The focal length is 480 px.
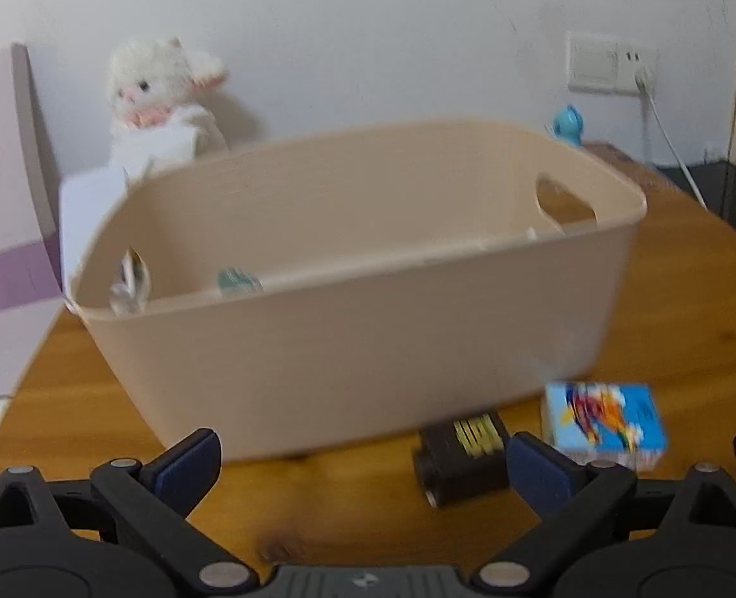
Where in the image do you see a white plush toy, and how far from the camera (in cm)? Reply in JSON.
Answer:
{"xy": [161, 97], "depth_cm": 49.0}

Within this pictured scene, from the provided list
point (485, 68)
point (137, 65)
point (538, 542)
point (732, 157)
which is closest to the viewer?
point (538, 542)

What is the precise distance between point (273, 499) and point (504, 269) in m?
0.163

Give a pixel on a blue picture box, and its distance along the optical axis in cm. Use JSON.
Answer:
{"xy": [603, 424], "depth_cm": 22.3}

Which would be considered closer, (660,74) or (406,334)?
(406,334)

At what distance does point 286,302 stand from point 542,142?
24.5cm

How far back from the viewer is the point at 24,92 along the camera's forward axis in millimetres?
508

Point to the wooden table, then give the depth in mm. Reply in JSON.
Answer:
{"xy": [717, 340], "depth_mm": 292}

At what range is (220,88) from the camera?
0.594 m

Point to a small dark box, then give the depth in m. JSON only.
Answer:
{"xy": [461, 459], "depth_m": 0.208}

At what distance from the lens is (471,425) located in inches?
8.82

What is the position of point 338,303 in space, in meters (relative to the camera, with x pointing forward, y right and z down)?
(0.181, -0.011, 0.002)

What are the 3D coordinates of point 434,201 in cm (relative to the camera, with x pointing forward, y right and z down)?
(38.7, 5.4, -8.1)

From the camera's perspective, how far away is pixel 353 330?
19.2 centimetres

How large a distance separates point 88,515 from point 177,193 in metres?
0.293

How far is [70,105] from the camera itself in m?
0.562

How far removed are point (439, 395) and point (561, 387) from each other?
0.074 m

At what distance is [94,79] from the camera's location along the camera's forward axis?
1.803ft

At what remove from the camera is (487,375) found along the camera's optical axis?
0.784ft

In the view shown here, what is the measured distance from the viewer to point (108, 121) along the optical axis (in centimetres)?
58.8

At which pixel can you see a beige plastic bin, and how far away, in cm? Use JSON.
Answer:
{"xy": [365, 314], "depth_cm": 18.8}

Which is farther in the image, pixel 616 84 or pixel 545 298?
pixel 616 84
